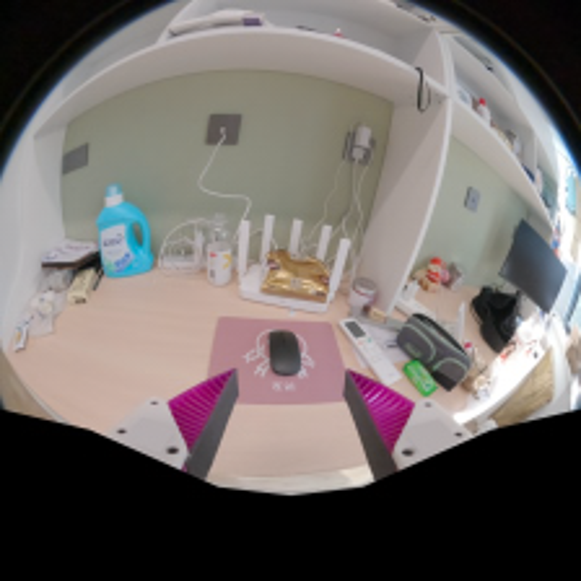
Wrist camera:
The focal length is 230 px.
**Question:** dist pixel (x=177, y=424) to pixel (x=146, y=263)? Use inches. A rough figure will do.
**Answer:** Around 25 inches.

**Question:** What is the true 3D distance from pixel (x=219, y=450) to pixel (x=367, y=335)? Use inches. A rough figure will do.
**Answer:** Around 15 inches.

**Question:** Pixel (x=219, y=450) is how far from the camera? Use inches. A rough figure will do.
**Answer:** Around 10 inches.

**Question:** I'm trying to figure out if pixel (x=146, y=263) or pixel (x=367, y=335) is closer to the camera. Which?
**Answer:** Pixel (x=367, y=335).

